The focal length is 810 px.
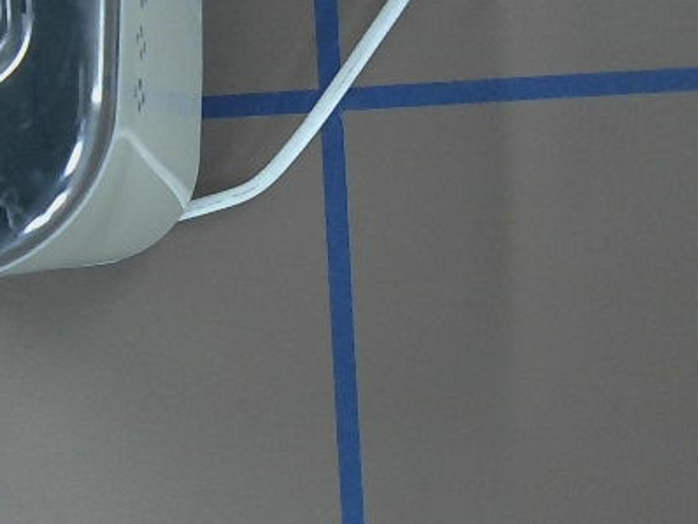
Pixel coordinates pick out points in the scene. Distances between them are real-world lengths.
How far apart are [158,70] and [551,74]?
0.190m

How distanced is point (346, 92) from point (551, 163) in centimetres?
9.4

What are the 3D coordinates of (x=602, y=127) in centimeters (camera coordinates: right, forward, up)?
(10.9, 36.0, 5.8)

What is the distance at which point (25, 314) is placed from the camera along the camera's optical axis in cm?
35.0

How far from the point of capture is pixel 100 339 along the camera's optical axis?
0.352m

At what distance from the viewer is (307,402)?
35.8cm

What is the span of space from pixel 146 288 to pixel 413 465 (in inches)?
5.56

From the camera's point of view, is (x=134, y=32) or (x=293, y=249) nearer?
(x=134, y=32)

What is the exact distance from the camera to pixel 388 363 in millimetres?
359

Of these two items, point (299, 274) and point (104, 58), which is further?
point (299, 274)

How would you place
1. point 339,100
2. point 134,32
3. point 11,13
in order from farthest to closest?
point 339,100 > point 134,32 > point 11,13

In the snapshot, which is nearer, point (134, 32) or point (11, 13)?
point (11, 13)

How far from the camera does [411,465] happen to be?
36.2 cm

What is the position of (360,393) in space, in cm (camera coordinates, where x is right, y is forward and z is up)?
(0.5, 35.9, -5.8)

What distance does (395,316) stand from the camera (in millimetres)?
359

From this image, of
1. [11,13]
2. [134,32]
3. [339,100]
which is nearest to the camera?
[11,13]

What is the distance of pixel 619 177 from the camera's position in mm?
362

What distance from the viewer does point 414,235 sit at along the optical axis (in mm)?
358

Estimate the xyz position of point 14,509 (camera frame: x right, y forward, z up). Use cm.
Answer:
(-14.9, 35.2, -11.0)

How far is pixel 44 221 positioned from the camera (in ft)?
0.572

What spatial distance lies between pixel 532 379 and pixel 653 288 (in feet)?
0.215

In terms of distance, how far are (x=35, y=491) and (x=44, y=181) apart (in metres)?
0.228

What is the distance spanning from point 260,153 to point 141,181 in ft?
0.384
